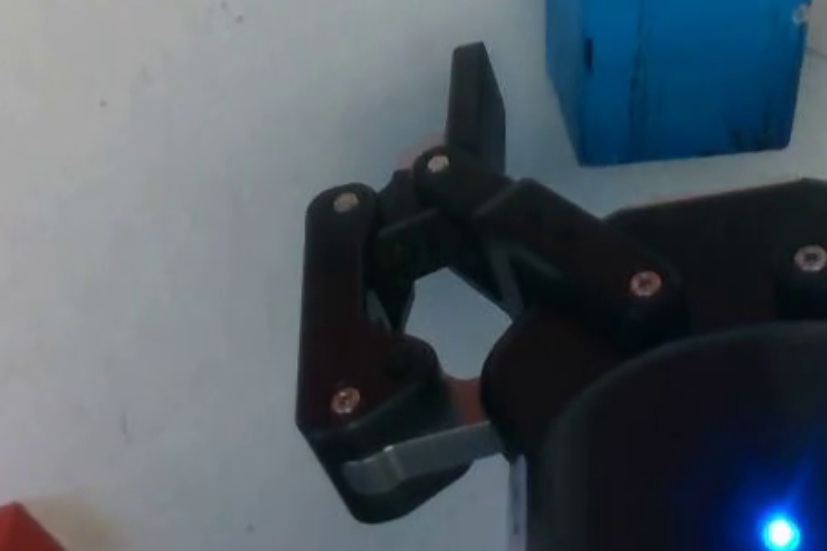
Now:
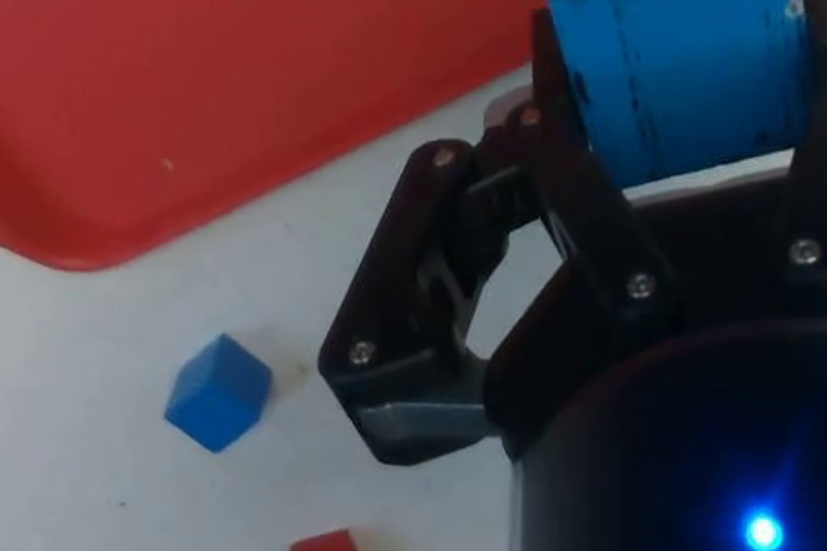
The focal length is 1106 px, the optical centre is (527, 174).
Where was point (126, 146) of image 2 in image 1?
out of view
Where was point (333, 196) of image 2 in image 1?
out of view
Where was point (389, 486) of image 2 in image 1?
[67, 438]
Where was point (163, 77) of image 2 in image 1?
out of view
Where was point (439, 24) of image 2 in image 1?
out of view
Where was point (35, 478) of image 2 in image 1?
out of view
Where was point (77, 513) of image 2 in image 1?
out of view
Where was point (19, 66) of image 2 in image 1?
out of view
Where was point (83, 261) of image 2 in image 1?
out of view
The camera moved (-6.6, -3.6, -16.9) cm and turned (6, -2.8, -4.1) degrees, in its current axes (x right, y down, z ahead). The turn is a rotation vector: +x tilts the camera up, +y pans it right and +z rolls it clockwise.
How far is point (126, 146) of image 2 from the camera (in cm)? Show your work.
Match in image 1: out of view, so can't triangulate
Estimated depth: about 41.3 cm
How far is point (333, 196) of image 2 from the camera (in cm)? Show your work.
Match in image 1: out of view, so can't triangulate
Estimated depth: about 42.8 cm
